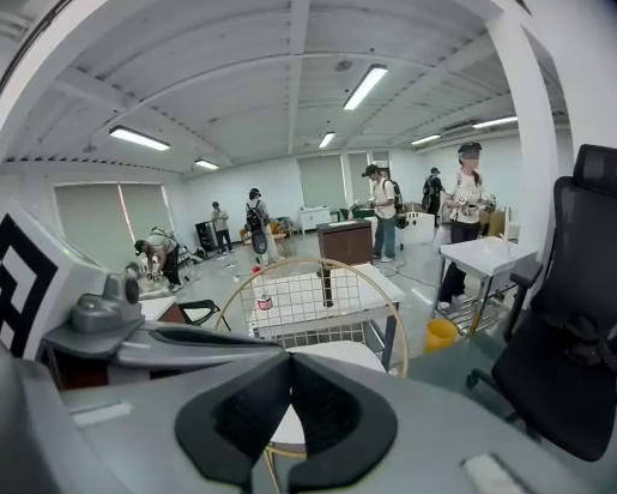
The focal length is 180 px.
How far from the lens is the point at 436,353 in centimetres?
87.2

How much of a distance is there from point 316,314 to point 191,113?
327.0cm

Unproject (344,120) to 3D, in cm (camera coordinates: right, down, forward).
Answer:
(85.7, -291.0, 375.1)

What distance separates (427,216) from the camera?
11.836 feet

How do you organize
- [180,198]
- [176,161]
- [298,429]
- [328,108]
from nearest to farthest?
[298,429]
[328,108]
[176,161]
[180,198]

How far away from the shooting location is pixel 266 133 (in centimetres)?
386.0

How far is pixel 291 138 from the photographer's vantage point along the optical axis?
397.6 centimetres

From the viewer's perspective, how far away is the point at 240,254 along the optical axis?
4.64m

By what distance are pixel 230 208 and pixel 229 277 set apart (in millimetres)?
3080

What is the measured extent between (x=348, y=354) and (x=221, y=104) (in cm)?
333.0

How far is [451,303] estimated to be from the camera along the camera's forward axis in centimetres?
144.2

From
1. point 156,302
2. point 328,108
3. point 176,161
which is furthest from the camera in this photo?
point 176,161

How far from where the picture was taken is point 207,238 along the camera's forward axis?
5.57 meters

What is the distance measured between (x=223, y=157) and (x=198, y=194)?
170.1 cm

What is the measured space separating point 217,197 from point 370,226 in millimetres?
4865

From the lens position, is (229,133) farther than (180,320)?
Yes

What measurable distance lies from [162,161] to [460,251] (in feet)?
18.63

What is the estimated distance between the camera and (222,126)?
293.2cm

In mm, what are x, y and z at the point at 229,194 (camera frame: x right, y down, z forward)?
(-2479, -1698, 5352)

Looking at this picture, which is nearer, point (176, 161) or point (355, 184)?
point (176, 161)

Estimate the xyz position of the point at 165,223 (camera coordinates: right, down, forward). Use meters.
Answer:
(-4.159, -0.777, 4.403)

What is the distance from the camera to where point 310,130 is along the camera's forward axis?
4.10 m

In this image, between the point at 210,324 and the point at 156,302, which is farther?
the point at 210,324
